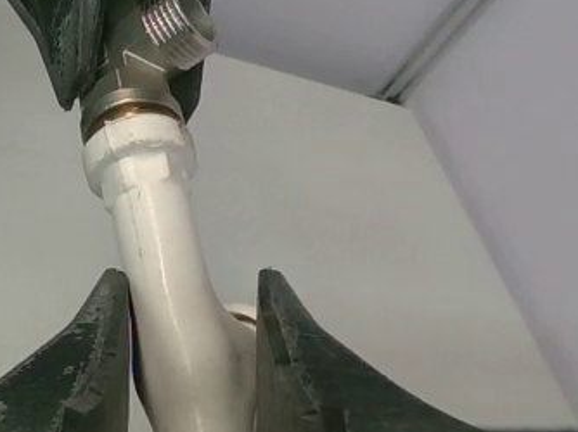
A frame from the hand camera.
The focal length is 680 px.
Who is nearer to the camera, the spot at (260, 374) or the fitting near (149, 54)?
The spot at (260, 374).
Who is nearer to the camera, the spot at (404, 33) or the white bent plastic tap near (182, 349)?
The white bent plastic tap near (182, 349).
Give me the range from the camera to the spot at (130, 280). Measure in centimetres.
14.0 centimetres.
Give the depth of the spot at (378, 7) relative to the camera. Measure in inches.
36.4 inches.
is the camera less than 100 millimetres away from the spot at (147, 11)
No.
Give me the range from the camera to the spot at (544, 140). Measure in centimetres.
84.3 centimetres.
